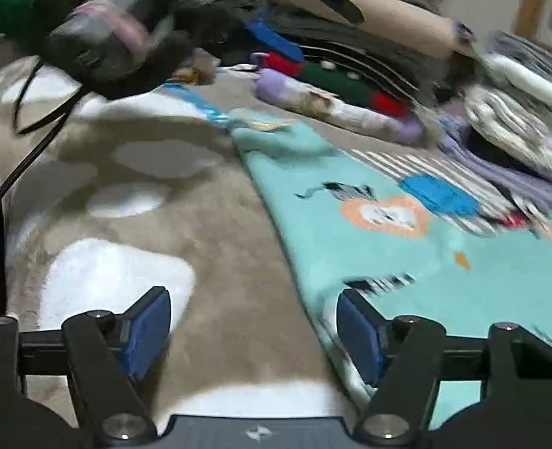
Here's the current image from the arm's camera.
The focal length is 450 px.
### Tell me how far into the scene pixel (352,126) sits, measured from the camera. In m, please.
0.54 metres

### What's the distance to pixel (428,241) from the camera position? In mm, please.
269 millimetres

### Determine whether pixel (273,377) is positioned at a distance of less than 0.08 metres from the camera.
no

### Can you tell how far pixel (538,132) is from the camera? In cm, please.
50 centimetres

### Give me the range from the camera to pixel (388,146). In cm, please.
51 centimetres

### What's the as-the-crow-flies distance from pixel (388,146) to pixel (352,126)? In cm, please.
6 centimetres

